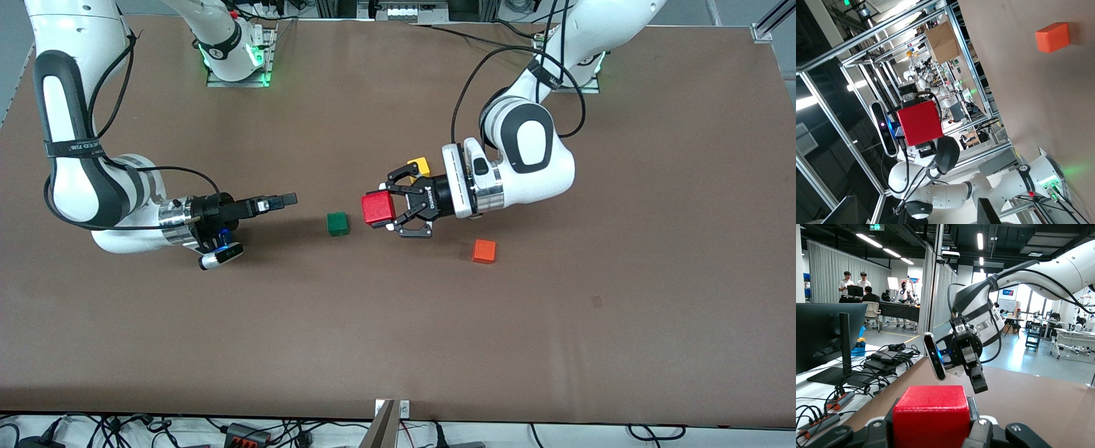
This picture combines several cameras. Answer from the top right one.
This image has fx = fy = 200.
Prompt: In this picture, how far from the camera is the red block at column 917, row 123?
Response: About 29.0 cm

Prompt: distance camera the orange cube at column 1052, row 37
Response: About 46.1 cm

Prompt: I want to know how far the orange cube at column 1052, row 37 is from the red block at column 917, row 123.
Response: About 39.5 cm

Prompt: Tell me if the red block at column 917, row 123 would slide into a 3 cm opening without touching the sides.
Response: No

